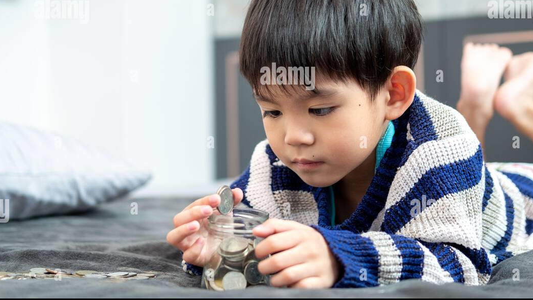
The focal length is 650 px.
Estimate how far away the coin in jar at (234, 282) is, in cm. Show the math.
Endpoints: (221, 281), (247, 281)
True size: about 2.9 cm
Size in the image = 247 - 221 = 26 px
Depth = focal length * true size / size in the image = 650 * 2.9 / 26 = 72.5 cm
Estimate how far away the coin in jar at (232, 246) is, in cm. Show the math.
Endpoints: (219, 246), (248, 246)
True size: about 3.3 cm
Size in the image = 248 - 219 = 29 px
Depth = focal length * true size / size in the image = 650 * 3.3 / 29 = 74.0 cm
